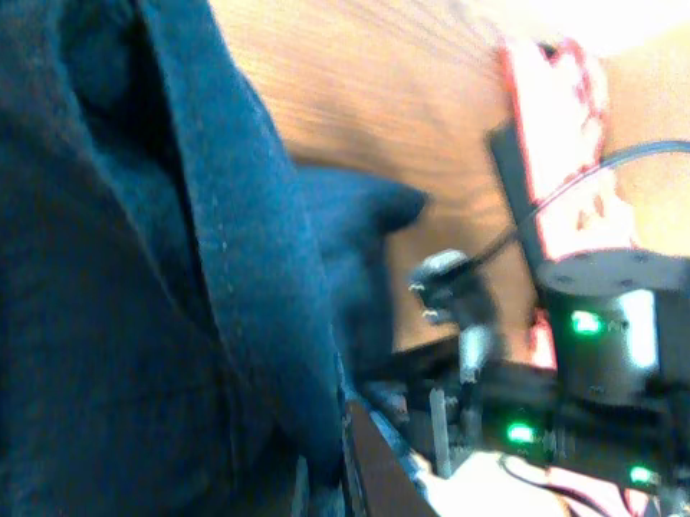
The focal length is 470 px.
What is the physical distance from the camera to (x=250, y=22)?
0.365m

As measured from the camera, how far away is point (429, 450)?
286 mm

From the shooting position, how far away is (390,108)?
1.526ft

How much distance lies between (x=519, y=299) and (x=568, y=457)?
14.08 inches

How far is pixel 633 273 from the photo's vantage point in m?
0.215

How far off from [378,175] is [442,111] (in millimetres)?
150

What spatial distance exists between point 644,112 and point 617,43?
0.136 m

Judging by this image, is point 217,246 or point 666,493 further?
point 666,493

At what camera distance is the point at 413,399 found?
11.26 inches

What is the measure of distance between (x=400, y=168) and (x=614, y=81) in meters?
0.642

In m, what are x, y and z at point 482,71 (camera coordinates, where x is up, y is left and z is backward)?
(0.240, -0.175, -0.601)

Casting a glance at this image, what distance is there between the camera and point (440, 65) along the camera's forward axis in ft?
1.769

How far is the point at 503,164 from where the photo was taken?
1.922 ft

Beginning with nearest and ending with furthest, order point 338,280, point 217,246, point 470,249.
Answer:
point 217,246, point 338,280, point 470,249

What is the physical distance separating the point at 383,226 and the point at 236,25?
0.202m

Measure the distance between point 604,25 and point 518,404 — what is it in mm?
802

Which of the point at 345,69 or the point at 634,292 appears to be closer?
the point at 634,292

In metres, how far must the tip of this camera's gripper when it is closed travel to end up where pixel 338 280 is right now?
0.273

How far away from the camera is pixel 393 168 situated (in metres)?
0.455

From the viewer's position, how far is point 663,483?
8.33 inches

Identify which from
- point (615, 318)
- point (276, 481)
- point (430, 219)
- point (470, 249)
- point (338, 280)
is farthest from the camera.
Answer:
point (470, 249)

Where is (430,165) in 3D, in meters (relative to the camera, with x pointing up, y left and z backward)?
(0.098, -0.090, -0.496)

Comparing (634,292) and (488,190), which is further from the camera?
(488,190)

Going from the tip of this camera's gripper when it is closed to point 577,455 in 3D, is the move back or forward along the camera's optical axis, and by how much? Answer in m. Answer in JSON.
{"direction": "forward", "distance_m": 0.141}

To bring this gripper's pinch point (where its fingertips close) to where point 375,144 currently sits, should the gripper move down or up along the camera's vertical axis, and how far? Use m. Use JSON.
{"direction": "up", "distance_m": 0.142}

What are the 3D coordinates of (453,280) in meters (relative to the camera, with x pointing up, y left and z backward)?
(-0.014, -0.069, -0.300)

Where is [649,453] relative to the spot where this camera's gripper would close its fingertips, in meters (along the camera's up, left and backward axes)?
(-0.054, -0.142, -0.120)
